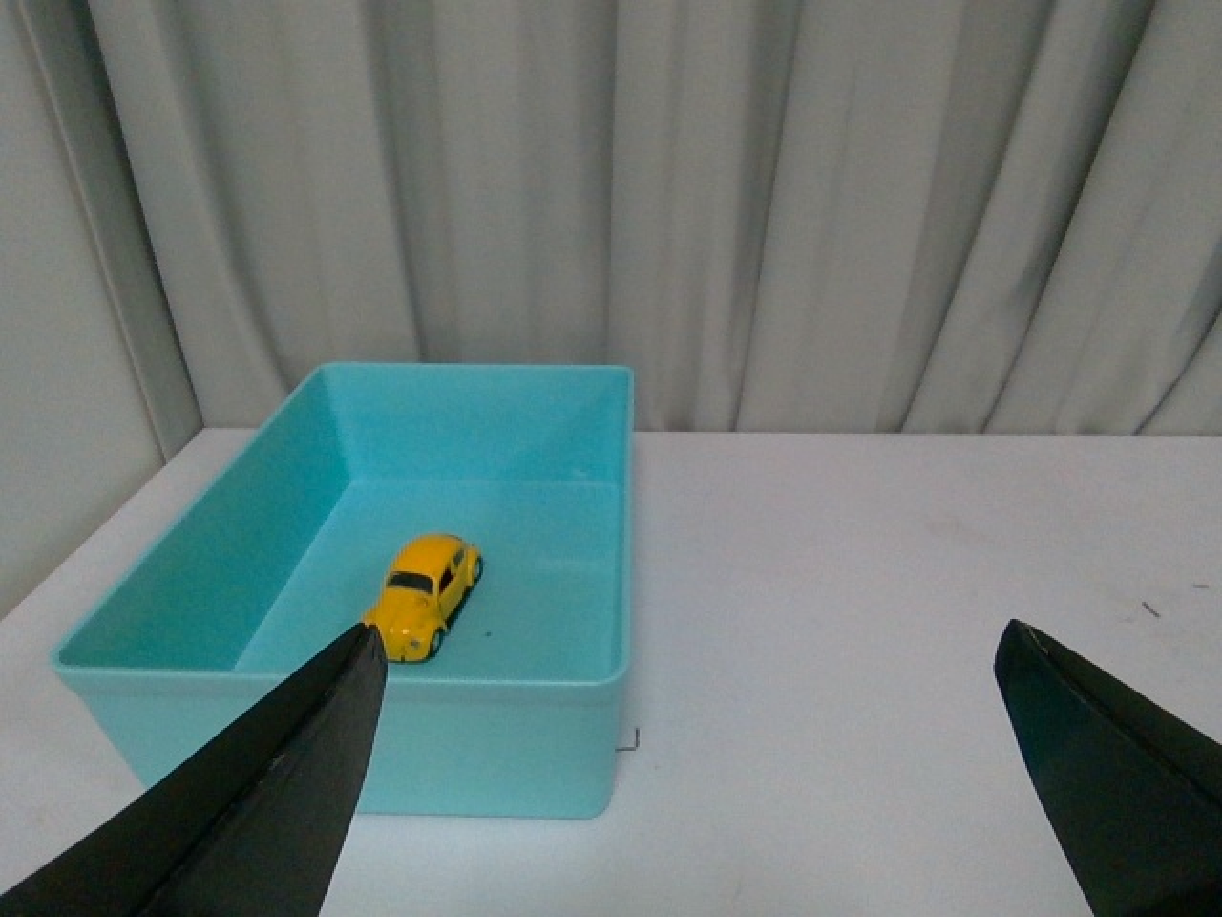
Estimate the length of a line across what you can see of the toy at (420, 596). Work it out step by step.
Physical size ≈ 4.4 cm
Edges: (387, 577), (453, 615)
Size in pixels = √((453 - 387)² + (615 - 577)²) = 76 px
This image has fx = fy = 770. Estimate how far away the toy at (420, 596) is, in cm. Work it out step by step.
Distance from the camera = focal length · physical size / size in pixels = 770 · 4.4 / 76 = 44.6 cm
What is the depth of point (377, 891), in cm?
33.2
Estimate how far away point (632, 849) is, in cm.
34.9
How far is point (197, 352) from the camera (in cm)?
59.8
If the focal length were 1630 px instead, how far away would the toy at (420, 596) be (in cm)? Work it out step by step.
Distance from the camera = focal length · physical size / size in pixels = 1630 · 4.4 / 76 = 94.4 cm
